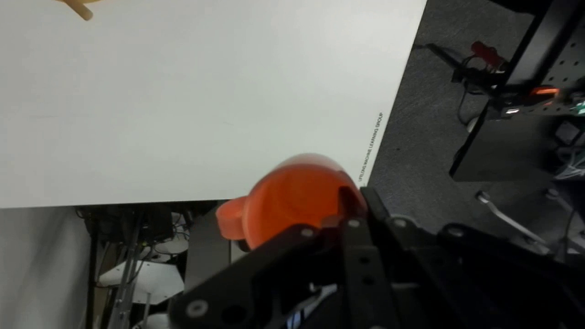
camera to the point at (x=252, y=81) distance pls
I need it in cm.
48.8 centimetres.

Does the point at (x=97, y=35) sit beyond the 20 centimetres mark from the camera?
Yes.

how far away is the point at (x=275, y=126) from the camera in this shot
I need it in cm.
54.2 centimetres.

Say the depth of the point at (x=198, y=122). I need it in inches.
20.3 inches.

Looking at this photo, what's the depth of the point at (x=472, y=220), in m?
2.051 metres.

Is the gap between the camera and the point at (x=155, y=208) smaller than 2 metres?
Yes.

